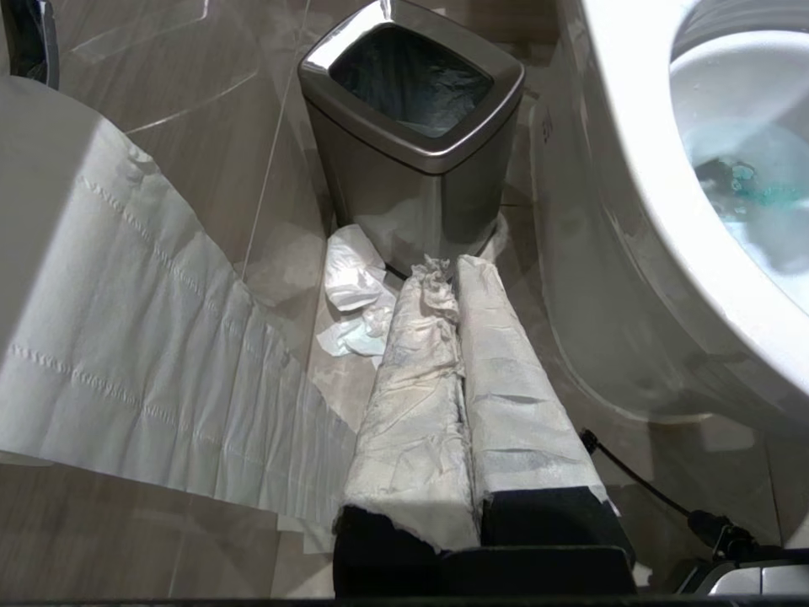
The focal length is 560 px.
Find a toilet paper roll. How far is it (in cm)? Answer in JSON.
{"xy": [71, 344], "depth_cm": 14.8}
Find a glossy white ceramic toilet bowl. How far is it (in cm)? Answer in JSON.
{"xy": [734, 112], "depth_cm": 57.0}
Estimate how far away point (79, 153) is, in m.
0.153
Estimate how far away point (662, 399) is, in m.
0.657
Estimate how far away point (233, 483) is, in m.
0.263
